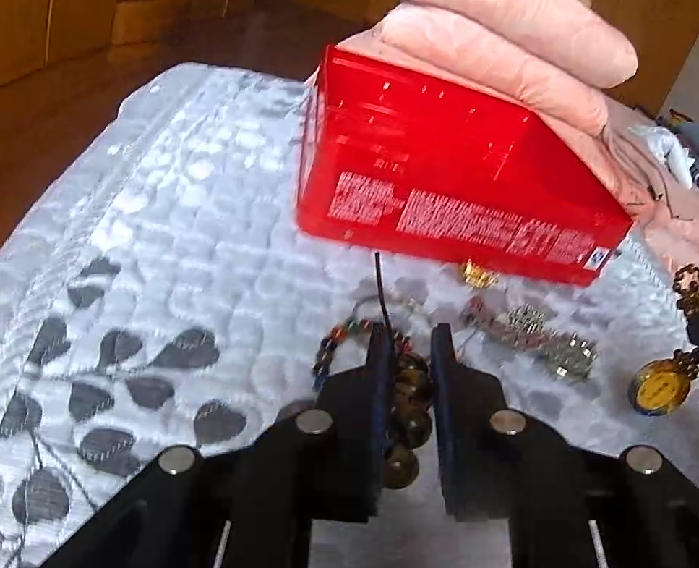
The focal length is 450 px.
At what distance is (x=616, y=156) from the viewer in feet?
2.930

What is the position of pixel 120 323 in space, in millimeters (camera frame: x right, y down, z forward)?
(-106, 21, 186)

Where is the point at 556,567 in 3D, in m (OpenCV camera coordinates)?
(0.024, 0.037, 0.044)

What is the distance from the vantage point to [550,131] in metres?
0.406

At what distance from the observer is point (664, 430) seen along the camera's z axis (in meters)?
0.221

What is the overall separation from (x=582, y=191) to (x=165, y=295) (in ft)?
1.126

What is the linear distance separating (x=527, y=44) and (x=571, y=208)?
834 mm

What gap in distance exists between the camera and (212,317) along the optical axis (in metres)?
0.207

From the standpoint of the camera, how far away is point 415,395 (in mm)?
111

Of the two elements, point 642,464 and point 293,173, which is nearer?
point 642,464

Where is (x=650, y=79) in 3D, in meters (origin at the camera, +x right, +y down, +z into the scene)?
(2.384, -1.596, 2.686)

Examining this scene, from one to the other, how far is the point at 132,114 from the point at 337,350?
26.5 cm

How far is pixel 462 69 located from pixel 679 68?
3094 millimetres

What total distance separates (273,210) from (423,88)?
0.244 m

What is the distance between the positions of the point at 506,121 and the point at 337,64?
0.650 feet

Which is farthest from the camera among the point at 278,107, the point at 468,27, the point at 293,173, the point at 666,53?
the point at 666,53

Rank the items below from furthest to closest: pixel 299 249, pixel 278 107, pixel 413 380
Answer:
pixel 278 107 > pixel 299 249 > pixel 413 380

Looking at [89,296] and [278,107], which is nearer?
[89,296]

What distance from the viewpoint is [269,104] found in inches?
15.94

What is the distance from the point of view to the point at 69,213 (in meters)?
0.221

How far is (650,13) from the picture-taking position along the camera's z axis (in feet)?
7.767

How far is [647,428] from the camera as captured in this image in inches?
8.72

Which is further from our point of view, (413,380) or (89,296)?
(89,296)
